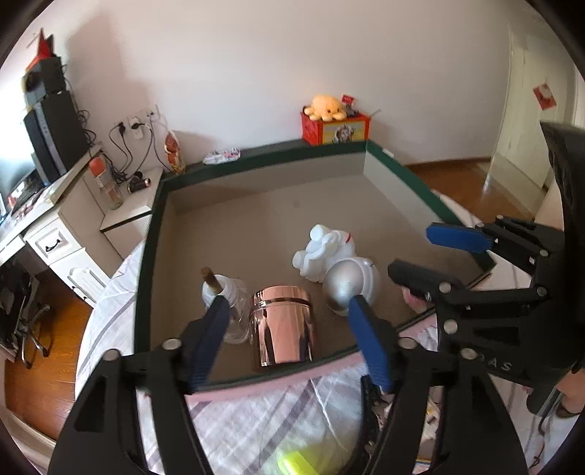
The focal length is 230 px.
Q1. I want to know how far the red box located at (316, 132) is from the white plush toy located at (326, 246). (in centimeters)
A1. 99.7

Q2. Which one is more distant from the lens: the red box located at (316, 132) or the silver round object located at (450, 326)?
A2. red box

